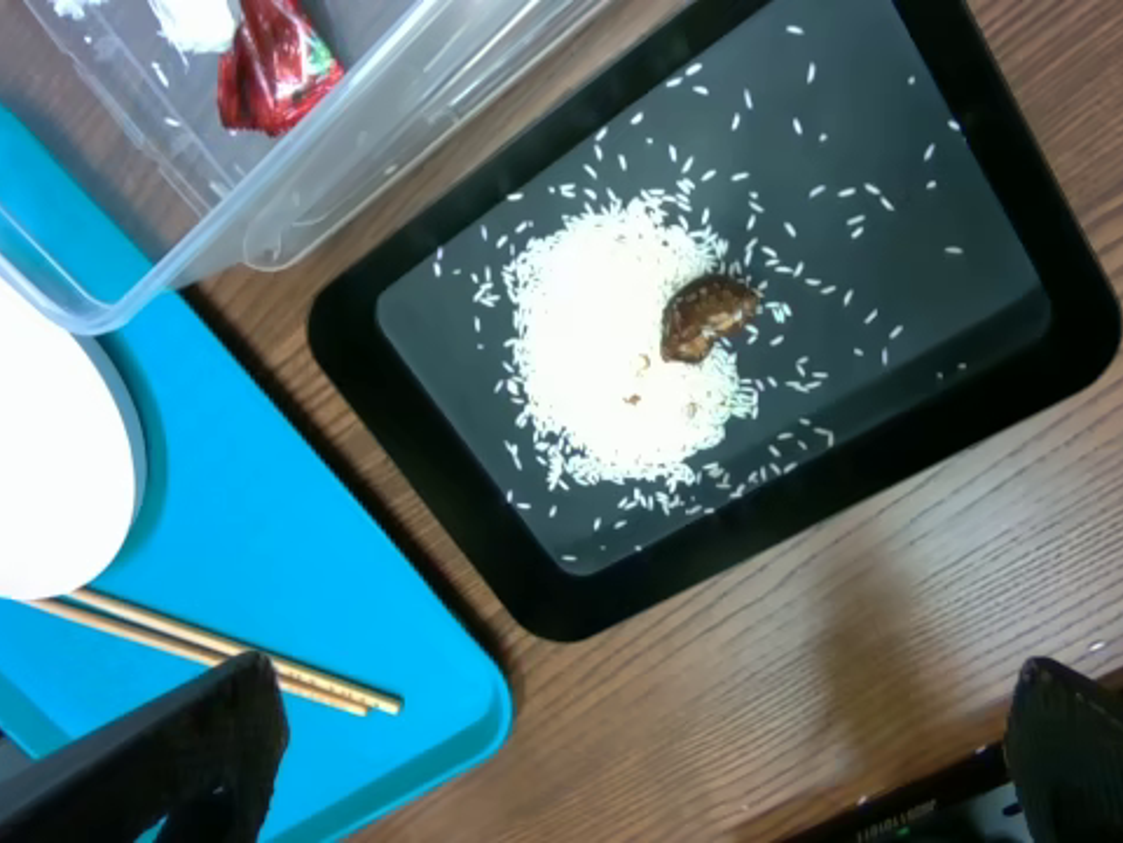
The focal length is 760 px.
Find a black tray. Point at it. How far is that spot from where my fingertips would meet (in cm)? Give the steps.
Where the fingertips would meet: at (639, 698), depth ≈ 9.5 cm
Black tray: at (1009, 338), depth ≈ 30.5 cm
Forward = object depth - fingertip depth = 30.5 - 9.5 = 21.0 cm
Right of the fingertips ≈ 14.9 cm
Down from the fingertips ≈ -6.7 cm
Total distance = sqrt(forward^2 + right^2 + down^2) = sqrt(21.0^2 + 14.9^2 + (-6.7)^2) = 26.6 cm
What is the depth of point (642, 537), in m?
0.36
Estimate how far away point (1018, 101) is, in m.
0.28
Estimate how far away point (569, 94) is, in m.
0.30
